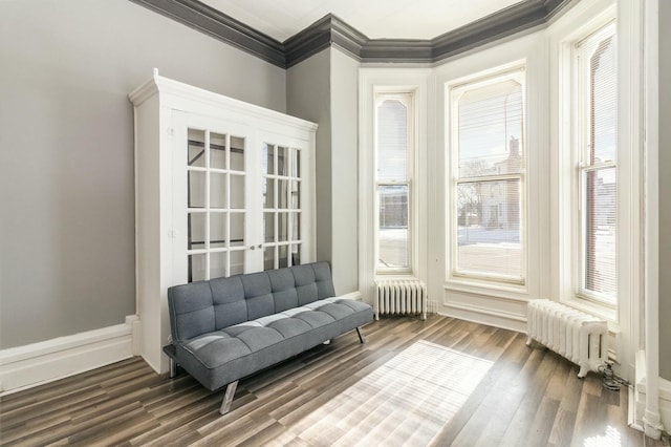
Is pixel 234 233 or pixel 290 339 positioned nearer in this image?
pixel 290 339

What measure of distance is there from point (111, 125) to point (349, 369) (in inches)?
112

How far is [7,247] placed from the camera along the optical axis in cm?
219

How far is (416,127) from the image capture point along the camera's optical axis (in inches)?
153

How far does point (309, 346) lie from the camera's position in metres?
2.47

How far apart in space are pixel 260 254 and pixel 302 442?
1.73 m

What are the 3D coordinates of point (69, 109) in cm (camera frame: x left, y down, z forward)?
(208, -89, 242)

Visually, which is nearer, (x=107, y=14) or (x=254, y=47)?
(x=107, y=14)

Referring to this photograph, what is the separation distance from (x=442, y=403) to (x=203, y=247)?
87.0 inches

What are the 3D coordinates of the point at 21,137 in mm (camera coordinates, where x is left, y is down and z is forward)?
(2261, -615, 2230)

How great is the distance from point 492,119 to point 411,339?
2643 millimetres

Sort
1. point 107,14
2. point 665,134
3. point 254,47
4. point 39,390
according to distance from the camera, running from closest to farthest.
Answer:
point 665,134
point 39,390
point 107,14
point 254,47

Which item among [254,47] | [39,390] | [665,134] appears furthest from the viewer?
[254,47]

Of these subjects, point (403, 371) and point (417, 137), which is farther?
point (417, 137)

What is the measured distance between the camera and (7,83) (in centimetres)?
219

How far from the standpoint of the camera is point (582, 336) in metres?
2.43

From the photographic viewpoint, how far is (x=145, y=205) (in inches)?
103

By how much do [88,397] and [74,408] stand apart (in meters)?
0.12

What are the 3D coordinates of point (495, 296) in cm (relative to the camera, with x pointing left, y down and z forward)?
(-181, 82, 350)

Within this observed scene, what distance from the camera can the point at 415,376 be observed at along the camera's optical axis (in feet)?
7.97

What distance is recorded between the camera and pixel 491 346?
2973 millimetres

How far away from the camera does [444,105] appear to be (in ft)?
12.3

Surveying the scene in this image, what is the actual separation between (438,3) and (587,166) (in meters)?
2.16
